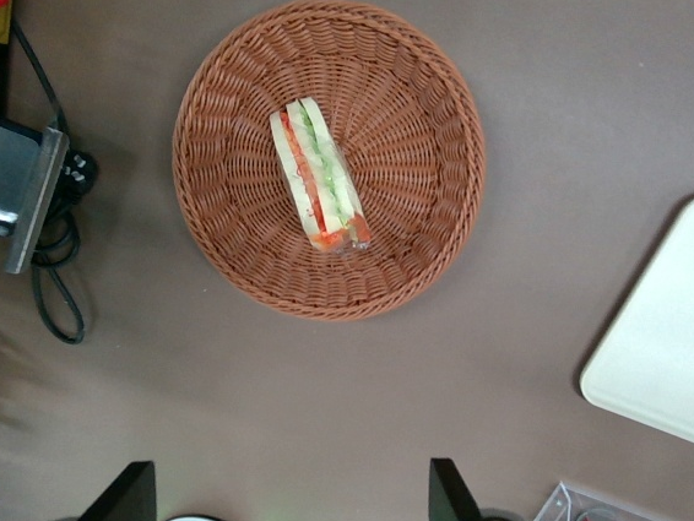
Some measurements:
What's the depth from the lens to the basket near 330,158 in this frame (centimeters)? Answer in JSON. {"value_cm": 41.7}
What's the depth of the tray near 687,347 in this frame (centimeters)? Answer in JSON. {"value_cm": 52.5}
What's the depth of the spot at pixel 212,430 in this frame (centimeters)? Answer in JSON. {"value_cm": 60.6}
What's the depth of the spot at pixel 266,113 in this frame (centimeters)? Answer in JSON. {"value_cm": 47.4}
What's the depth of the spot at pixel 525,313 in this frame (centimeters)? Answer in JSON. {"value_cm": 53.0}
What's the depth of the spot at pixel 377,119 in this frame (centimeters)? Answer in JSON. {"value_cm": 46.8}
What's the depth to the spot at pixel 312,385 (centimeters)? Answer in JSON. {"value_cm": 57.6}
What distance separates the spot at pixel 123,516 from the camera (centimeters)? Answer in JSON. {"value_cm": 11.8}
